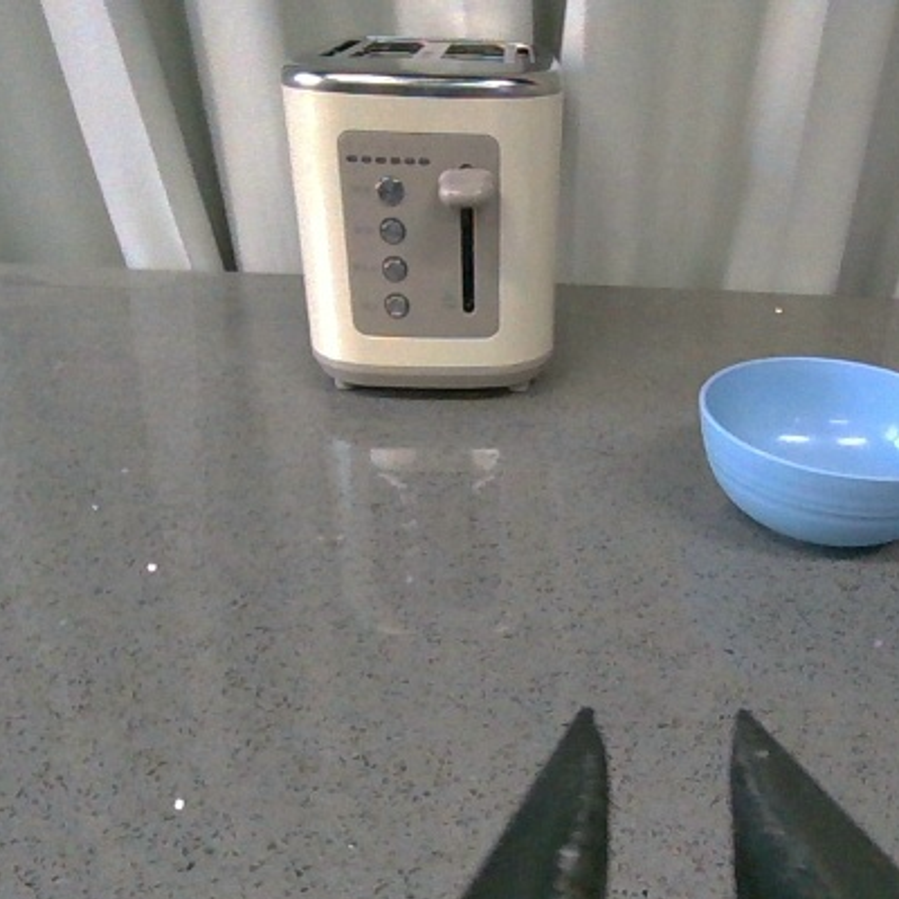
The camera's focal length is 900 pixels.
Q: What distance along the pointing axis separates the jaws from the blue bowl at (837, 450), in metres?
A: It's 0.372 m.
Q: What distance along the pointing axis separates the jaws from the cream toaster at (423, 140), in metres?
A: It's 0.435 m.
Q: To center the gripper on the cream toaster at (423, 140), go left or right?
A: Going by the photo, left.
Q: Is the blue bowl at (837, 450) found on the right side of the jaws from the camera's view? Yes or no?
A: yes
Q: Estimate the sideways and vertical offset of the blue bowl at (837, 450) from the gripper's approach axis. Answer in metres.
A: It's 0.137 m to the right and 0.126 m down in the gripper's frame.
